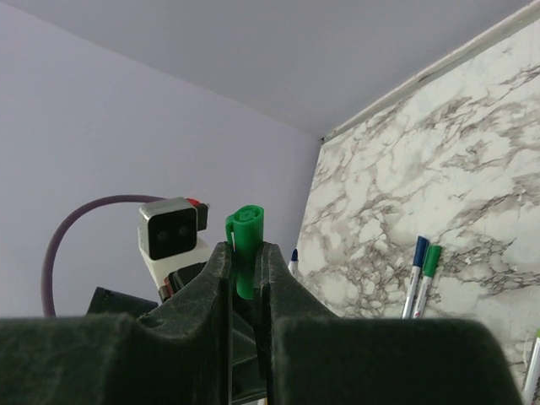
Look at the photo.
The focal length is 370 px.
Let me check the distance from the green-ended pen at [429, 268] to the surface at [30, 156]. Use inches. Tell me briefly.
~28.7 inches
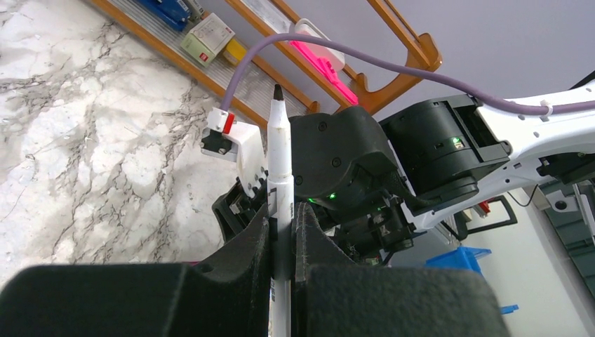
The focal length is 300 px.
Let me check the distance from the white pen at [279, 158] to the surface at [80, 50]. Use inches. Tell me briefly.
~17.0 inches
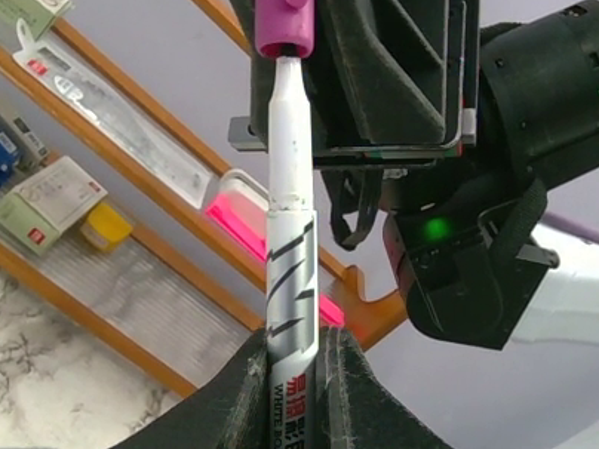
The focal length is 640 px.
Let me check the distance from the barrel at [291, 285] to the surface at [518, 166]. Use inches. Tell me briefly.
~7.6 inches
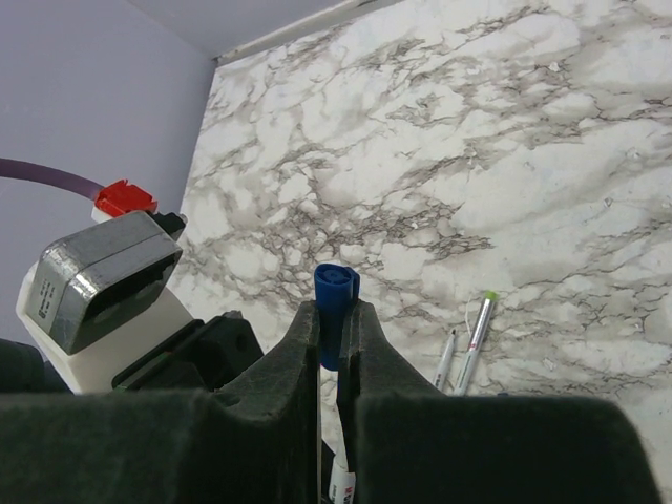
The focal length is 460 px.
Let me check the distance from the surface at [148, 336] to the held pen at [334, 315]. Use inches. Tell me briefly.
~4.0 inches
